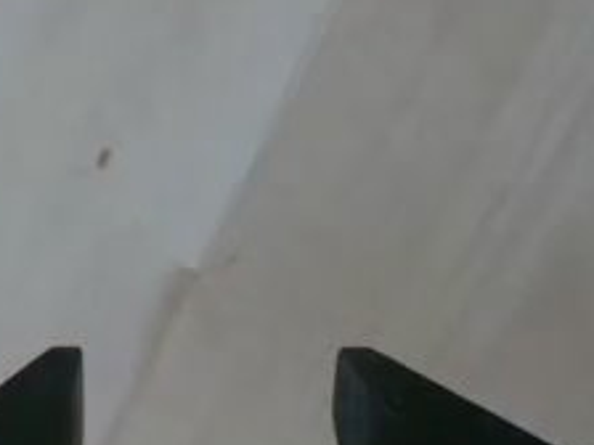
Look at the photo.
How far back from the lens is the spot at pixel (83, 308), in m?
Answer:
roughly 0.231 m
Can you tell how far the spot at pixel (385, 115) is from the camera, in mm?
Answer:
roughly 219 mm
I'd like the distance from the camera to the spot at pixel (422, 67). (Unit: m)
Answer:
roughly 0.218 m
